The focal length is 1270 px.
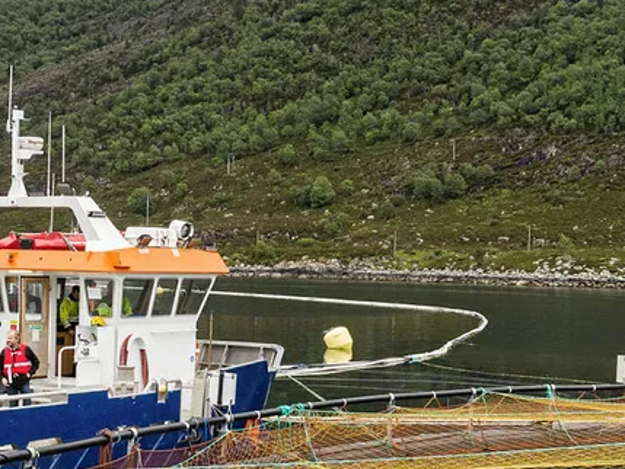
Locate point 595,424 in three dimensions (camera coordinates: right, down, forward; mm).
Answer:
(4675, 3145, 20681)

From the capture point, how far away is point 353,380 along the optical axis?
37540 millimetres

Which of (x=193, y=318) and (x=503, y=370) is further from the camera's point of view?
(x=503, y=370)

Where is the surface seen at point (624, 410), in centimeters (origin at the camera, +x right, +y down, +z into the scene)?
(524, 295, 2098)

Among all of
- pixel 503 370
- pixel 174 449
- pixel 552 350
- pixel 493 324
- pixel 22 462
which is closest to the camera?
pixel 22 462

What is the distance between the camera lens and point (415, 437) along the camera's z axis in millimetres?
19394

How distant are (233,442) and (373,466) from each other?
2.27 metres

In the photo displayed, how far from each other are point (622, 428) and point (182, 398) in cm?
719

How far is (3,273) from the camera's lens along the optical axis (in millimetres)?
18623

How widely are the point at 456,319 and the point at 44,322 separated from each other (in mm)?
49190

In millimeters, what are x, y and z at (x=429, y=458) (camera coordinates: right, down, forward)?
(1516, 2911, 16367)

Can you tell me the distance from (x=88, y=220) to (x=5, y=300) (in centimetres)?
204

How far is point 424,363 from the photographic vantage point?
42.6m

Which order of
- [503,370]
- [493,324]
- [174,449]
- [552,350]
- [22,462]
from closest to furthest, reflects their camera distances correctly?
[22,462]
[174,449]
[503,370]
[552,350]
[493,324]

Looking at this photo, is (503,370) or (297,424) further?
(503,370)

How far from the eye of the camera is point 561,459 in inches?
678

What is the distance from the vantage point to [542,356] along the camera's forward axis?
47.2 metres

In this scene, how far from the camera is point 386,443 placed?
60.3 ft

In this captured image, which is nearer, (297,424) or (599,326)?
(297,424)

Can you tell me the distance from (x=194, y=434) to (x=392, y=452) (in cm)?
288

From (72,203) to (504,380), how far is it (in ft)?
74.9

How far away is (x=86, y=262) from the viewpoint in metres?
18.0

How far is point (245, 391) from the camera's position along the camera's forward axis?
2123cm
